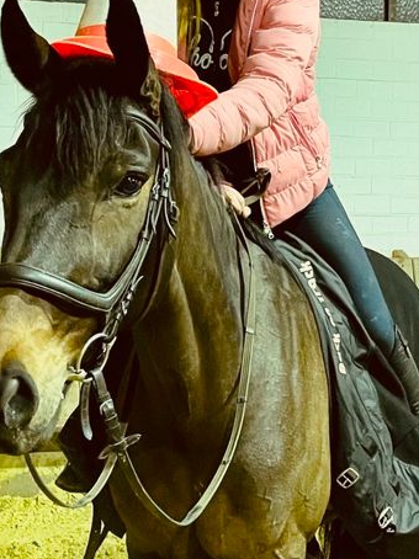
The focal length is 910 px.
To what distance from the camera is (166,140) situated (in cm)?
152

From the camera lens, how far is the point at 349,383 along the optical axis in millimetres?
2000

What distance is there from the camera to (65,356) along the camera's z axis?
1.34 metres

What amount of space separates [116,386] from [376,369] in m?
0.78

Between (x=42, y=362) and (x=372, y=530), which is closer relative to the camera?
(x=42, y=362)

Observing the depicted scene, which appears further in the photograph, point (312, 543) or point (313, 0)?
point (312, 543)

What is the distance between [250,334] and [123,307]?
41cm

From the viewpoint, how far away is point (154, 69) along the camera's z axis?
1474 millimetres

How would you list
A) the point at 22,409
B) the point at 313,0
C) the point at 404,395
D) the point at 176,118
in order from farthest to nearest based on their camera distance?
1. the point at 404,395
2. the point at 313,0
3. the point at 176,118
4. the point at 22,409

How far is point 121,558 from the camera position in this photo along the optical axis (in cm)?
385

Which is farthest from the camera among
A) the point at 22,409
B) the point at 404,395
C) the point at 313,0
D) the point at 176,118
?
the point at 404,395

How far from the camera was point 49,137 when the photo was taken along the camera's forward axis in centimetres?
140

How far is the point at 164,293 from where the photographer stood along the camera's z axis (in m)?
1.61

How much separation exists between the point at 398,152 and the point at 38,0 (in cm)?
235

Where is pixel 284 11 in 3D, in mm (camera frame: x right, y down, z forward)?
(157, -562, 1944)

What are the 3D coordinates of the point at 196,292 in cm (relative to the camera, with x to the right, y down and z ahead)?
(-2, 2, 169)

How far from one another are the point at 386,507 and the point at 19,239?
115cm

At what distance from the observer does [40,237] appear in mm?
1343

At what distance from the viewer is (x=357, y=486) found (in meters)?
2.00

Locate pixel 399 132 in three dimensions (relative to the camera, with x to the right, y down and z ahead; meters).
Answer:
(1.19, -0.92, 5.75)

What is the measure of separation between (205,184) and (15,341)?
0.60 metres

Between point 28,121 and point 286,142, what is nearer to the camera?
point 28,121

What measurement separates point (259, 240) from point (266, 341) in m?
0.27
